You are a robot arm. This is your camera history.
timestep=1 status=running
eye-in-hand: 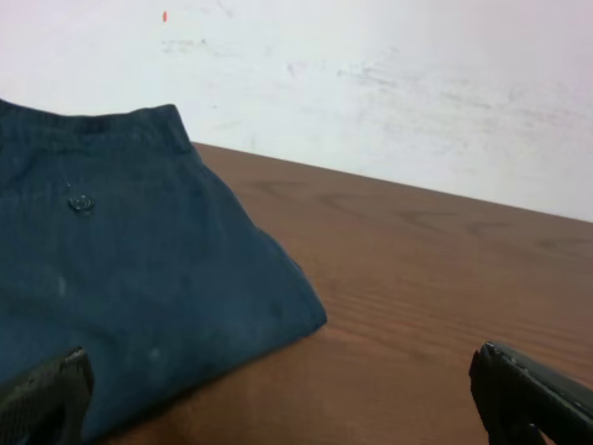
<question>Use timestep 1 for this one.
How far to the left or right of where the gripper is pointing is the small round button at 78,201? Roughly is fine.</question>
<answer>Left by 14 centimeters.</answer>
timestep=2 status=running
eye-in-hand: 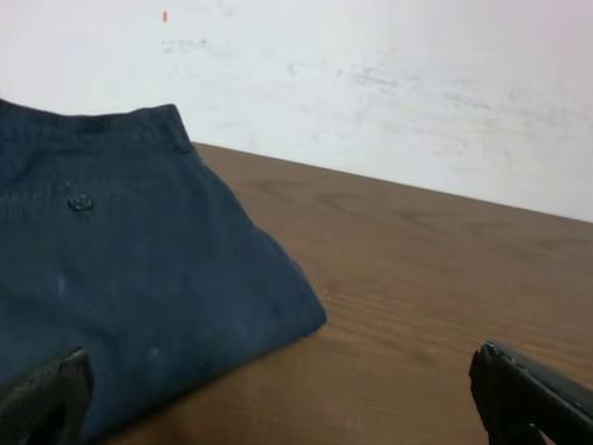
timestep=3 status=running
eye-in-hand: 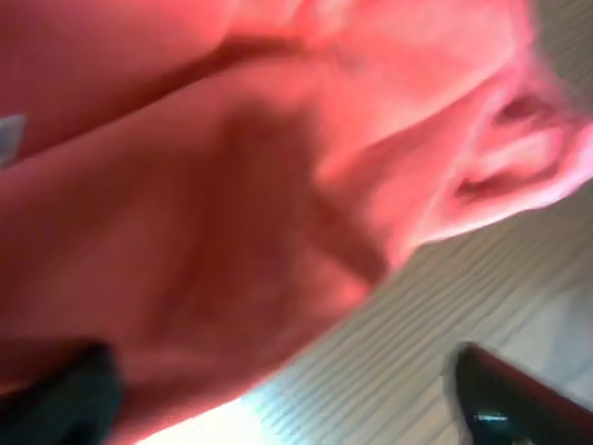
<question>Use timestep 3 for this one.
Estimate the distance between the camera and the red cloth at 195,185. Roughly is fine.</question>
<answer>11 centimeters.</answer>
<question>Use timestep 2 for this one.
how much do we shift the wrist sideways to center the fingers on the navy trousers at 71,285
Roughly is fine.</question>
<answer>Left by 12 centimeters.</answer>
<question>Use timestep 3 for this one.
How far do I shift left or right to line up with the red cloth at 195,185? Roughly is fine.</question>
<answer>Left by 2 centimeters.</answer>
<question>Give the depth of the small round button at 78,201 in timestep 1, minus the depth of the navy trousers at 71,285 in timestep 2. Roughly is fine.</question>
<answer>5 centimeters.</answer>
